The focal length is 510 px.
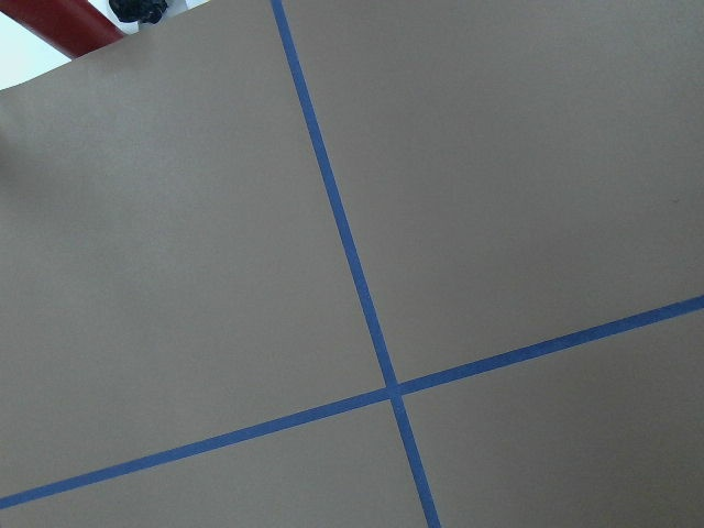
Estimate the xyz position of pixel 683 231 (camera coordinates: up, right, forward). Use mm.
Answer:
(28, 259, 399)

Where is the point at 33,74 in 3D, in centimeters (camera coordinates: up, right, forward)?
(23.2, -38.3, 61.2)

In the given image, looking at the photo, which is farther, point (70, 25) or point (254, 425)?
point (70, 25)

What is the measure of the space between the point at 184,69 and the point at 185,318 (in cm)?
23.8

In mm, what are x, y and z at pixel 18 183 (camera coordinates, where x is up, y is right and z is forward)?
(85, -338, 515)

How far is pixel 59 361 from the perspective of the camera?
0.489 m

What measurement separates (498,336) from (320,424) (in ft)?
0.549

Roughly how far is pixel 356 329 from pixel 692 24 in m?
0.370

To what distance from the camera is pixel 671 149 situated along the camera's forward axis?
0.406 meters

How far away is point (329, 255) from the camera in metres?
0.450

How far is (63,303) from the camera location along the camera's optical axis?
49.4cm

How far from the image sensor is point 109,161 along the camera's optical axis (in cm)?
49.9

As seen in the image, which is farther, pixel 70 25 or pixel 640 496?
pixel 70 25

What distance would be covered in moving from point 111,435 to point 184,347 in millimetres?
108

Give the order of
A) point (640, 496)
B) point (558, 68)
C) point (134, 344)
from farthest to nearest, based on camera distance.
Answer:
point (134, 344) → point (558, 68) → point (640, 496)

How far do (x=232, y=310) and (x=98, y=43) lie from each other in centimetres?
34.6

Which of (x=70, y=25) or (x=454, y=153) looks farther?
(x=70, y=25)

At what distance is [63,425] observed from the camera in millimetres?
482

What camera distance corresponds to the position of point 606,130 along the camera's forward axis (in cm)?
41.6

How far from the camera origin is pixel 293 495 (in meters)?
0.437

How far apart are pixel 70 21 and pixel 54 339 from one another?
323 mm

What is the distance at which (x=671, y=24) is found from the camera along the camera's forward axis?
41.4cm

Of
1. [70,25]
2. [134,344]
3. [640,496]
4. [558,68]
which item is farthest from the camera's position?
[70,25]
